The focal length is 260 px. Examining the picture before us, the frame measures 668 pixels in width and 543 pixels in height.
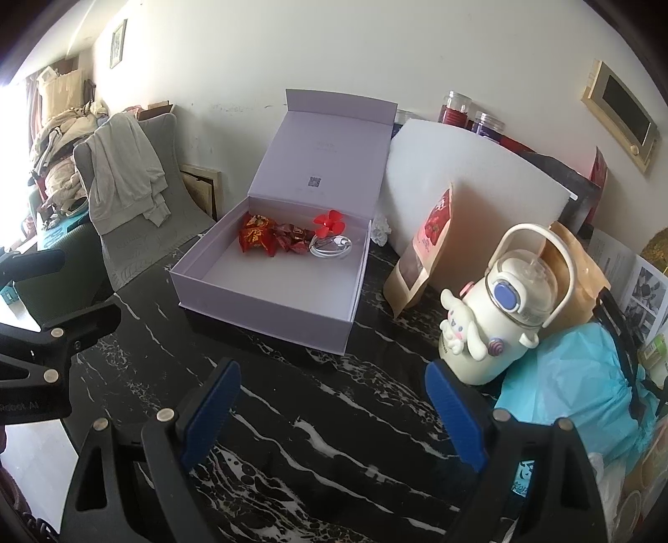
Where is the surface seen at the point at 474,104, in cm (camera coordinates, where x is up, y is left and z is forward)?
(39.5, -30.5, 37.8)

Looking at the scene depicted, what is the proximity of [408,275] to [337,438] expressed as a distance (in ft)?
0.67

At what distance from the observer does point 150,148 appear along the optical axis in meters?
0.68

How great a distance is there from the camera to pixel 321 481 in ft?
0.60

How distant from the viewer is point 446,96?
381mm

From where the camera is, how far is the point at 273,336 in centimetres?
29.0

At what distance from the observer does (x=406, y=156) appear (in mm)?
384

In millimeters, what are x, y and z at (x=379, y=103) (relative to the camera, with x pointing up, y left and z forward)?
(351, -90, 388)

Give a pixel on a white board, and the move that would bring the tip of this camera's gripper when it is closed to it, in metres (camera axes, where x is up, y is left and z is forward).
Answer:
[480,184], offset (0.177, -0.198, 0.153)

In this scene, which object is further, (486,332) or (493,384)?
(493,384)

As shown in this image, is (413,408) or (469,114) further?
(469,114)

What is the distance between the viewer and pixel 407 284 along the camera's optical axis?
307 millimetres

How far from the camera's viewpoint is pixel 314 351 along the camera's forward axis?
286mm

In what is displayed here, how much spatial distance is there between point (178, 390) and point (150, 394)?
0.04 metres

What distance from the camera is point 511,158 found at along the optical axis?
240 mm

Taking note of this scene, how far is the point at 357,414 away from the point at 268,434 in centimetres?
9.1

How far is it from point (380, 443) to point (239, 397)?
15.0 cm
